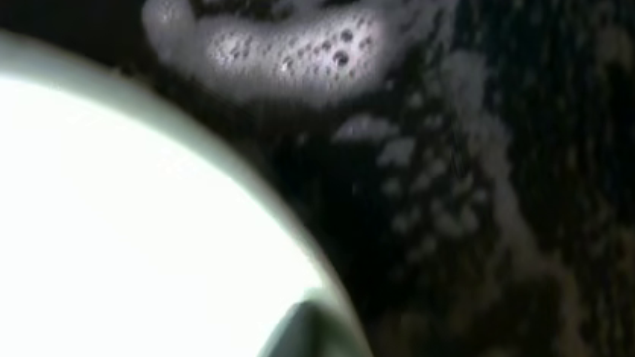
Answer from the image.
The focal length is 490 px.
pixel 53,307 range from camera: 10.4 centimetres.
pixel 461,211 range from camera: 10.0 centimetres.
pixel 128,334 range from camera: 10.4 centimetres.
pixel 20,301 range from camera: 10.4 centimetres.
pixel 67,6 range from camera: 10.0 centimetres.
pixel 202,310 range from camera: 10.3 centimetres.
